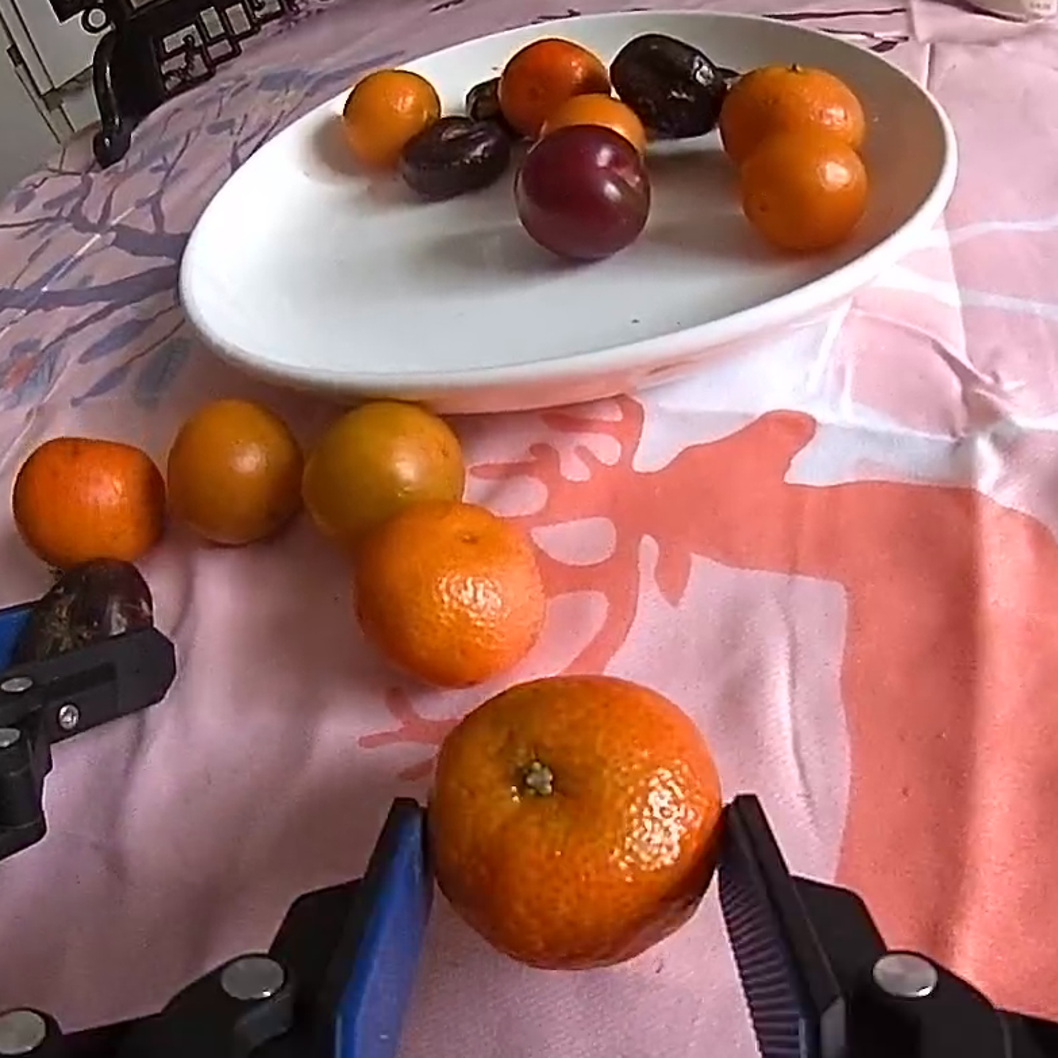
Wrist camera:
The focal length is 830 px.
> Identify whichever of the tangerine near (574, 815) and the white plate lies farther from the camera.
white plate
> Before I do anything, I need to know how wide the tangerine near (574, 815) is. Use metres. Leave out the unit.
0.040
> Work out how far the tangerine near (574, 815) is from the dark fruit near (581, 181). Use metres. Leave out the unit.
0.176
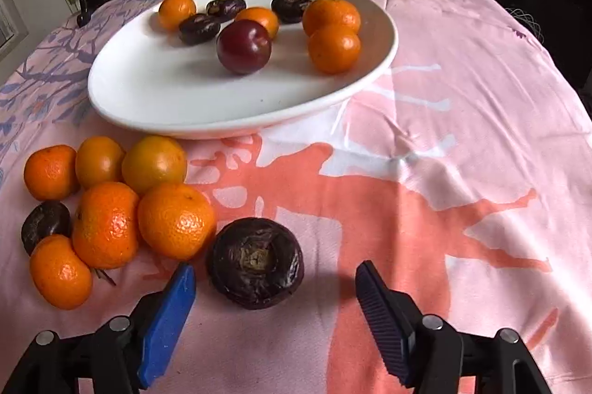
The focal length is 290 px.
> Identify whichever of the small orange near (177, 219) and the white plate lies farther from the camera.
white plate
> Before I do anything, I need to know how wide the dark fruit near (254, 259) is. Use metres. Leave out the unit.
0.039
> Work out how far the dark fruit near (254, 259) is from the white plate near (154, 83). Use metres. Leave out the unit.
0.175
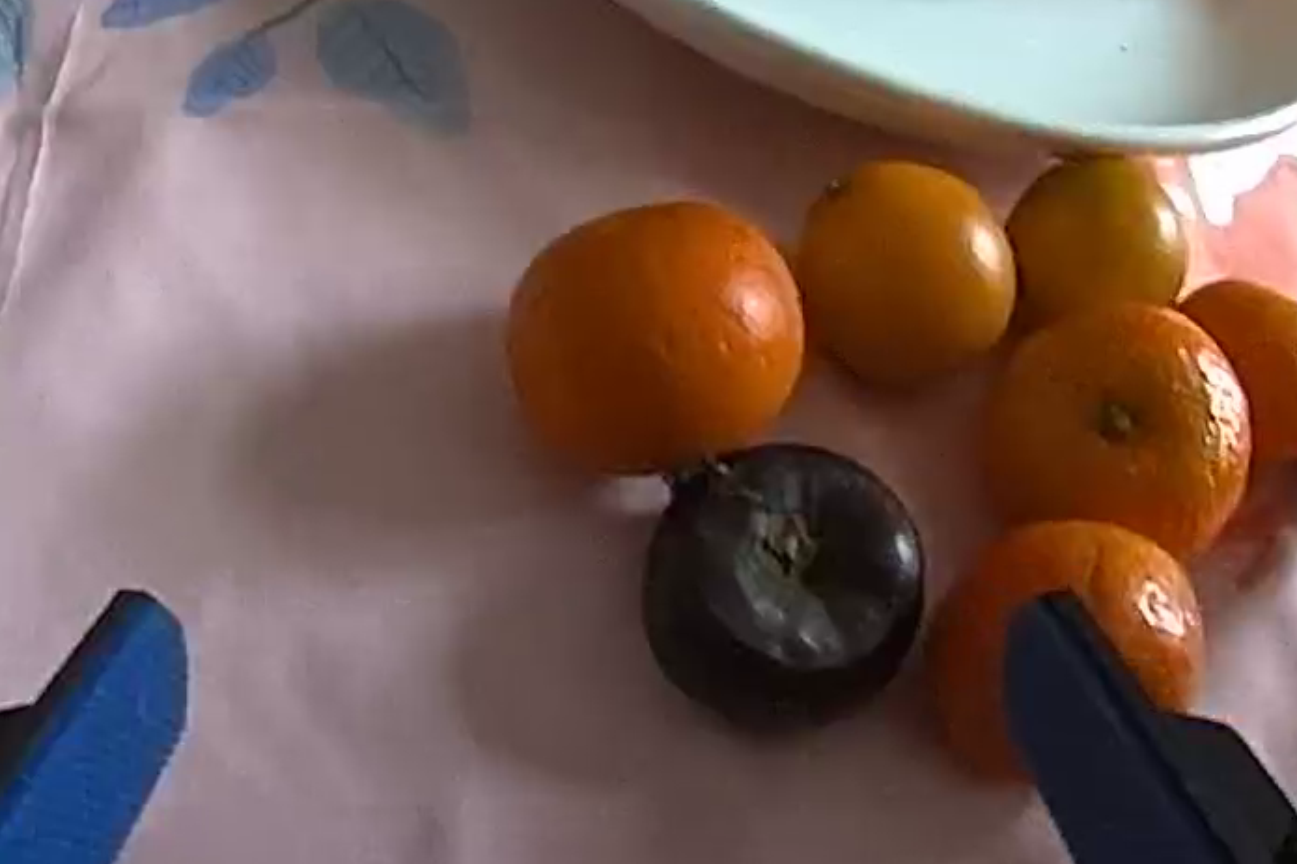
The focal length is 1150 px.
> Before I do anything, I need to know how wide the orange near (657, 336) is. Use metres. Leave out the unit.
0.043
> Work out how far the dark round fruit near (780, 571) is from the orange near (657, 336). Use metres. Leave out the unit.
0.036
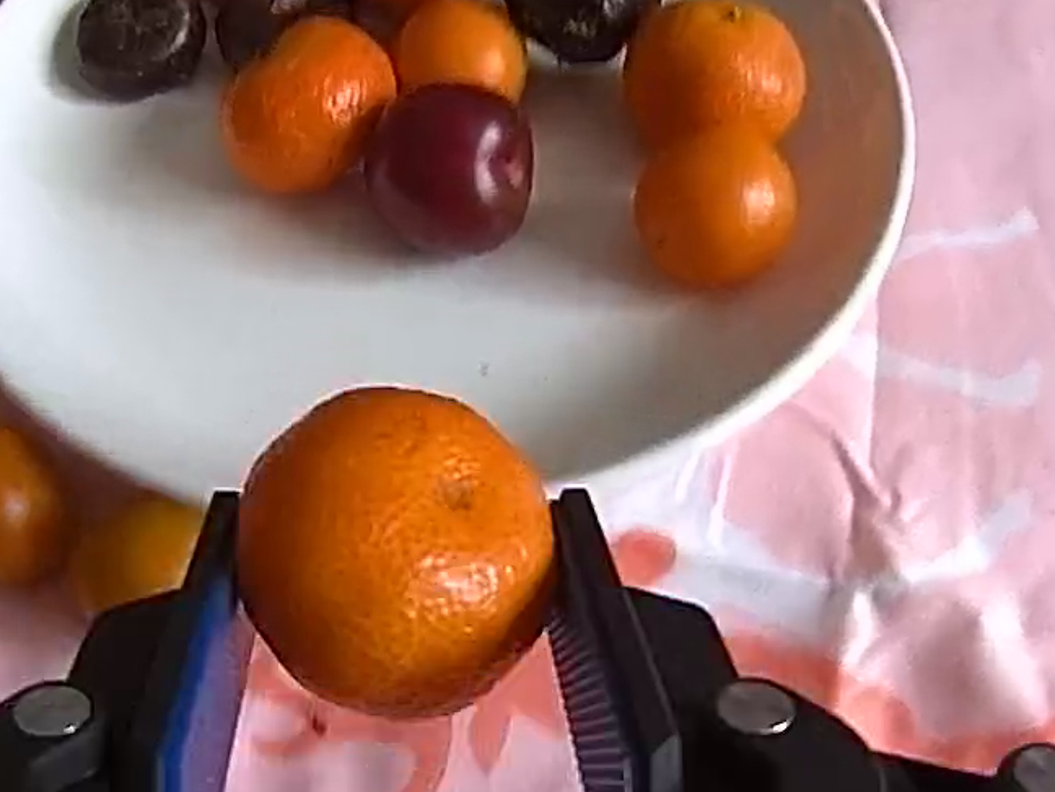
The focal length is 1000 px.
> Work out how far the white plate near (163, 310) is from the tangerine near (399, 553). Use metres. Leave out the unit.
0.154
